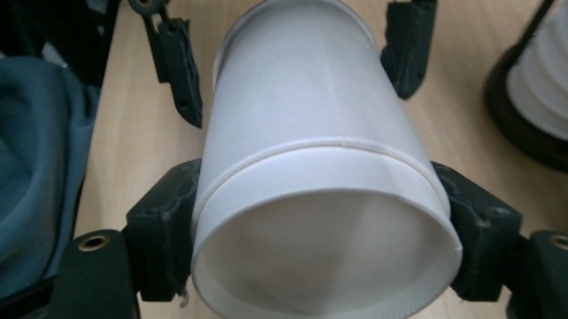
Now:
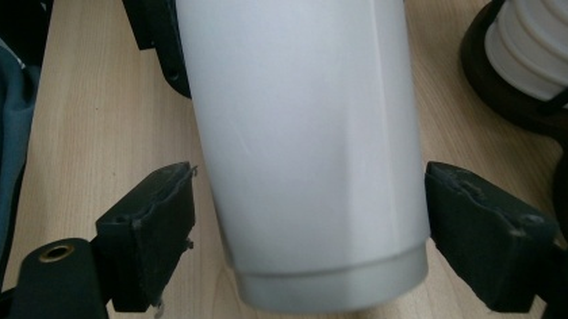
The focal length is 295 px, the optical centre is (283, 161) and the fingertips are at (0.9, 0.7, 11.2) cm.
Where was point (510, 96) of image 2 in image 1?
[531, 135]
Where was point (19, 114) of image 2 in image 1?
[81, 130]
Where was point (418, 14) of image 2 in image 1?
[444, 53]
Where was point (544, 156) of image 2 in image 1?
[565, 192]
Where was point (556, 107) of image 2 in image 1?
out of view
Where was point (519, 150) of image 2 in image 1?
[540, 185]
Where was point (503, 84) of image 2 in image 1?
[524, 123]
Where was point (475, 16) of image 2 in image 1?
[498, 57]
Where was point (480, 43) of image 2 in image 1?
[502, 83]
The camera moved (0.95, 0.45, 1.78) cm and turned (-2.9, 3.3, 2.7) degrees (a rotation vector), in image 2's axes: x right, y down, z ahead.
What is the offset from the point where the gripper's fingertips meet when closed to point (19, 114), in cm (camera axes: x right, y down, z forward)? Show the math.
In image 1: (81, 130)
Lens distortion: small
Corrected for the turn = (81, 130) rotated by (2.9, -3.3, -2.7) degrees = (52, 124)
Shift in x = 52 - 19 = 33 px
Pixels from centre = 52 - 283 = -231 px
Depth = (focal length * move right - pixels from centre * move ahead) / shift = (295 * 0.95 - (-231) * 1.78) / 33 = (280.25 - (-411.18)) / 33 = 691.43 / 33 = 21.0 cm
Right of the camera ~ -19.0 cm
Down from the camera ~ -3.4 cm
Offset = (right, down, depth) - fingertips = (-19.0, -3.4, 21.0) - (0.9, 0.7, 11.2) = (-19.9, -4.1, 9.8) cm
Is that point where the fingertips would close? no
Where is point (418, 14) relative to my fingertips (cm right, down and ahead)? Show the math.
In image 1: (444, 53)
Lens distortion: small
Corrected for the turn = (444, 53) rotated by (2.9, -3.3, -2.7) degrees = (420, 32)
Shift in y = 32 - 14 = 18 px
Pixels from centre = 32 - 161 = -129 px
Depth = (focal length * move down - pixels from centre * move ahead) / shift = (295 * 0.45 - (-129) * 1.78) / 18 = (132.75 - (-229.62)) / 18 = 362.37 / 18 = 20.1 cm
Right of the camera ~ 9.4 cm
Down from the camera ~ -10.1 cm
Offset = (right, down, depth) - fingertips = (9.4, -10.1, 20.1) - (0.9, 0.7, 11.2) = (8.5, -10.8, 8.9) cm
Is that point where the fingertips would close? no
